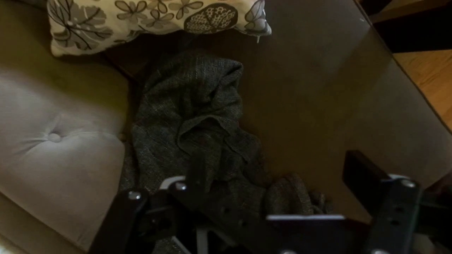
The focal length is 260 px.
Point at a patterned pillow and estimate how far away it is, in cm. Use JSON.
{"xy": [159, 21], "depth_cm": 46.5}
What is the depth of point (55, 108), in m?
0.465
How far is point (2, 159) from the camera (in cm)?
38.2
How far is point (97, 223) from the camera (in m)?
0.414
